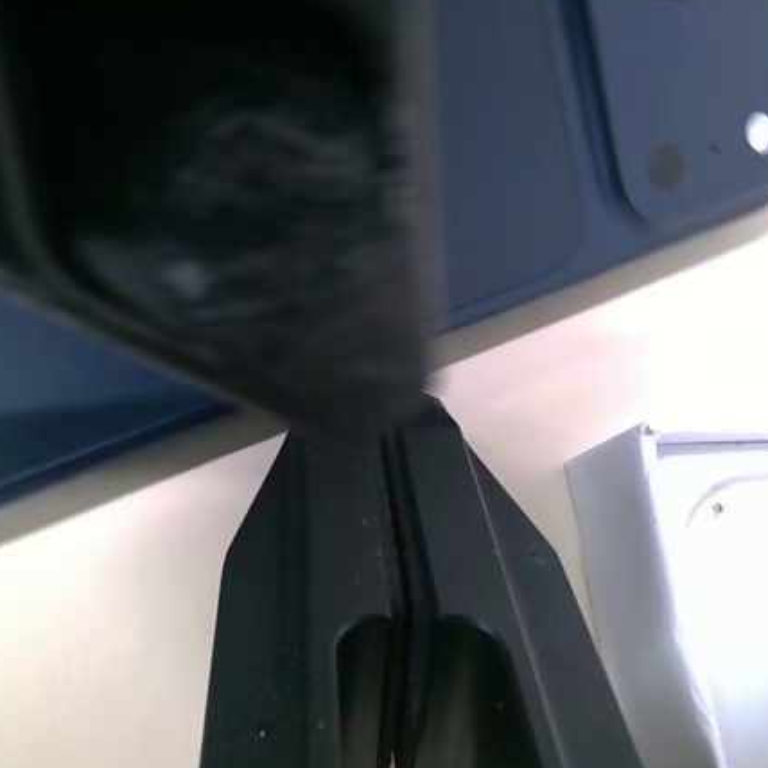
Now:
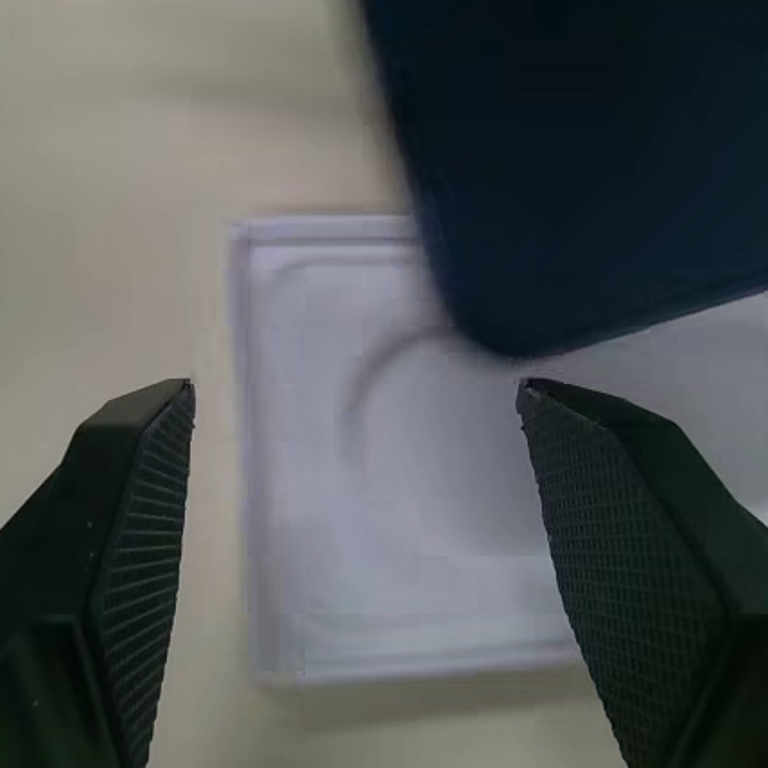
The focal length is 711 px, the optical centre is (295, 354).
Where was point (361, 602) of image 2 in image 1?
out of view
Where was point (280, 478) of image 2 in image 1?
out of view
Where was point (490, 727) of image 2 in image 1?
out of view
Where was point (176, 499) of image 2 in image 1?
on the gripper
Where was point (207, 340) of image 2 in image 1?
out of view
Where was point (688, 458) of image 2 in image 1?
on the gripper
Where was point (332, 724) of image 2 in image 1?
out of view
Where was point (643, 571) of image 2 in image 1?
on the gripper
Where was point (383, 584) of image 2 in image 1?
out of view
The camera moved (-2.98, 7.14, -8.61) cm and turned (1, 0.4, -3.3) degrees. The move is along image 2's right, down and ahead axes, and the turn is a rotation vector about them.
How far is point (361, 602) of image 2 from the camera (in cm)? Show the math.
In image 1: out of view, so can't triangulate
Depth: about 13.1 cm
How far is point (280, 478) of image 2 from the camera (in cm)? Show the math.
In image 1: out of view, so can't triangulate
Depth: about 14.0 cm
